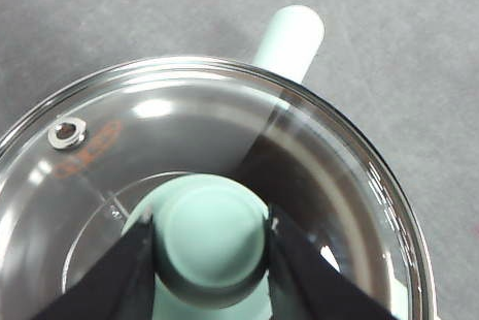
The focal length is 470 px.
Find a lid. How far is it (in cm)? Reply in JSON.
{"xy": [132, 134], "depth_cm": 18.3}
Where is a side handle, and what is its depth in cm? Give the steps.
Position in the image: (291, 36)
Endpoints: (266, 29), (317, 52)
Size in pixels = √((317 - 266)² + (52 - 29)²) = 56 px
Actual size ≈ 3.2 cm
Distance from the camera = focal length × actual size / size in pixels = 470 × 3.2 / 56 = 26.9 cm
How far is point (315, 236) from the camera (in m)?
0.169
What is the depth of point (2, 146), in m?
0.171
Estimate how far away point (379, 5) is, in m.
0.429
